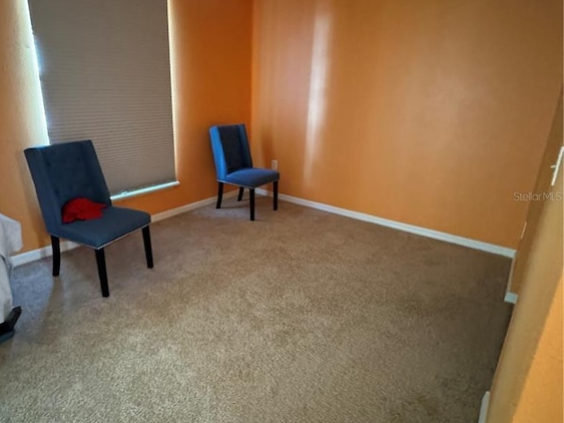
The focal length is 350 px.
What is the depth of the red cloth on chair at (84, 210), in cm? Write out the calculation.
Edges: (61, 212), (106, 206)
True span ≈ 32.0 cm
Apparent span = √((106 − 61)² + (212 − 206)²) = 45 px
Depth = focal length × true span / apparent span = 350 × 32.0 / 45 = 248.9 cm
